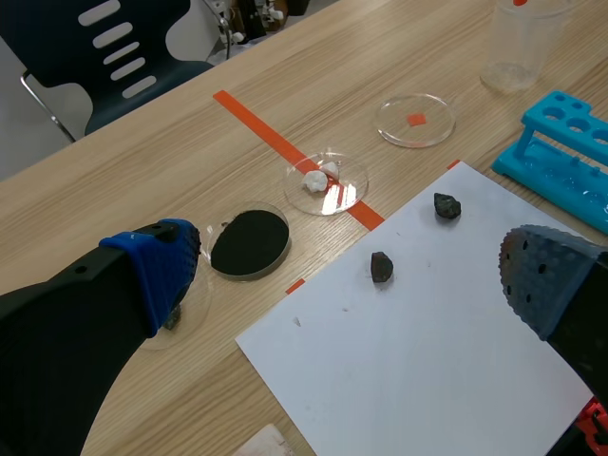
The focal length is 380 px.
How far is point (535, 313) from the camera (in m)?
0.095
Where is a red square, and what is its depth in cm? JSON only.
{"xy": [416, 120], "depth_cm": 44.6}
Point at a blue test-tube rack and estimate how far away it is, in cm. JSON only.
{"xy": [560, 155], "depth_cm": 37.3}
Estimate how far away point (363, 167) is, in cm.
41.5
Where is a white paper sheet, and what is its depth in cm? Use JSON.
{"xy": [408, 380], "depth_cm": 28.5}
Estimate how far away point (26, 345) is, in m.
0.062
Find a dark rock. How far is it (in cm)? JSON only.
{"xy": [382, 267], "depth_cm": 32.4}
